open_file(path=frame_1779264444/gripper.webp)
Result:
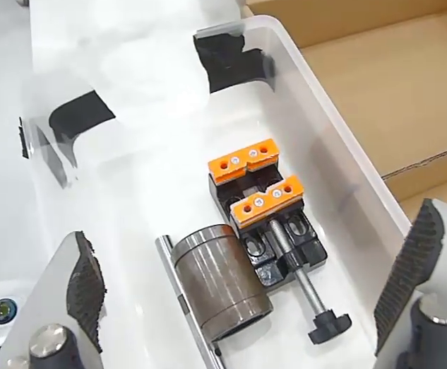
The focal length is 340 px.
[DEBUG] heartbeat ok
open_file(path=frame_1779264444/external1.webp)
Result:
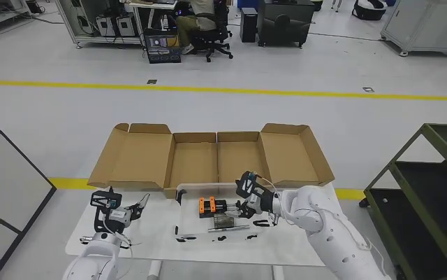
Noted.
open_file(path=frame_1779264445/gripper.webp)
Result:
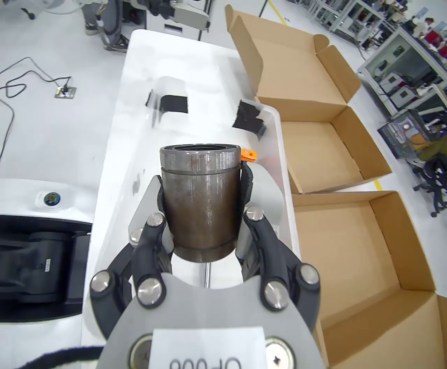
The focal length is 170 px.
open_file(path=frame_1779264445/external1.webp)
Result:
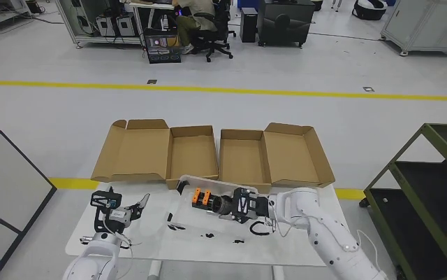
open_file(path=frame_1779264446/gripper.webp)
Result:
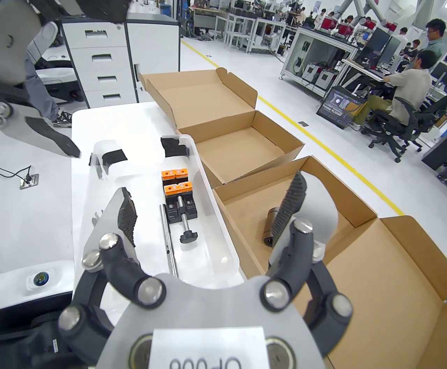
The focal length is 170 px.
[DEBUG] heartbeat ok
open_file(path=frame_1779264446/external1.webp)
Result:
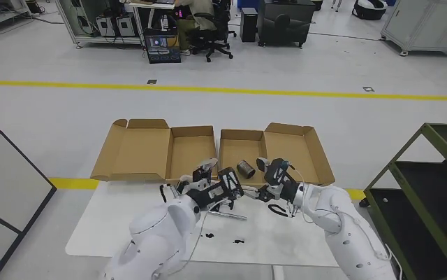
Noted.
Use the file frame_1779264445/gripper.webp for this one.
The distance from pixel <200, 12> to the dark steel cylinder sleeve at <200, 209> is 26.4 centimetres.
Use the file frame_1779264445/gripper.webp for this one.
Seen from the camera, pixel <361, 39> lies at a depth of 353.3 centimetres.
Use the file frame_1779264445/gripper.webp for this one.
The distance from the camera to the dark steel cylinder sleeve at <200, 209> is 9.7 centimetres.
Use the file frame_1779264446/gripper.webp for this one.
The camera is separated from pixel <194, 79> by 62.7 centimetres.
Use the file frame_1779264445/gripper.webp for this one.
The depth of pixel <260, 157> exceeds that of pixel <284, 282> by 23.7 centimetres.
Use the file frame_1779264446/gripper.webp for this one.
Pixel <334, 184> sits 42.1 centimetres from the camera.
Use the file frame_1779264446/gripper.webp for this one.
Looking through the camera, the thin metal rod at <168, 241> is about 31.2 centimetres away.
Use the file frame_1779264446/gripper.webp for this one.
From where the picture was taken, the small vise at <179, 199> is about 35.0 centimetres away.
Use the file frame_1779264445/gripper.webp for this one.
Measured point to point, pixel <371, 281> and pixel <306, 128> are 37.1 centimetres apart.
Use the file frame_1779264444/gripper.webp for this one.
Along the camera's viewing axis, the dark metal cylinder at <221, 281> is 22.5 centimetres out.
